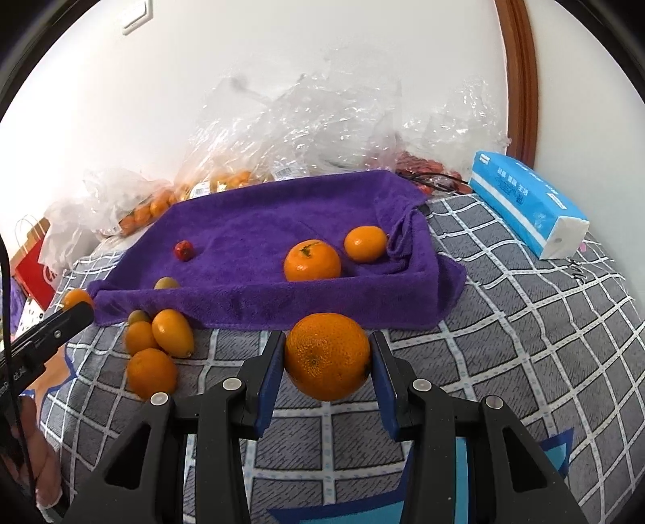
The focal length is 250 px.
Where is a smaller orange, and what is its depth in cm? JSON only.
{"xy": [366, 242], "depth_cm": 19.9}
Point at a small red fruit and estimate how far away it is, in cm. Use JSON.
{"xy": [184, 252], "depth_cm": 25.0}
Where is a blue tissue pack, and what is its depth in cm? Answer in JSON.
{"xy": [496, 175], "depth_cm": 22.5}
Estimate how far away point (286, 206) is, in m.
0.319
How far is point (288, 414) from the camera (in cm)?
12.6
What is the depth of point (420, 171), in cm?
32.3
